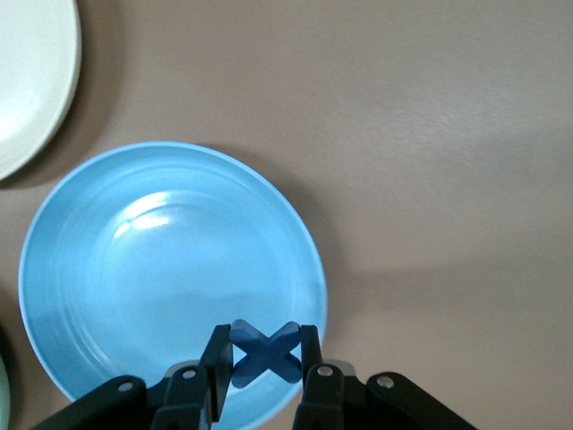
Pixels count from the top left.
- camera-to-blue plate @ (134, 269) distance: 0.242 m
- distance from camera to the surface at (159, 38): 0.223 m
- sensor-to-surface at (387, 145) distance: 0.222 m
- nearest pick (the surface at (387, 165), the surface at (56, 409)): The surface at (387, 165)
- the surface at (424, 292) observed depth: 0.233 m
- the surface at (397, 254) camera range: 0.231 m
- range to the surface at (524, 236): 0.224 m
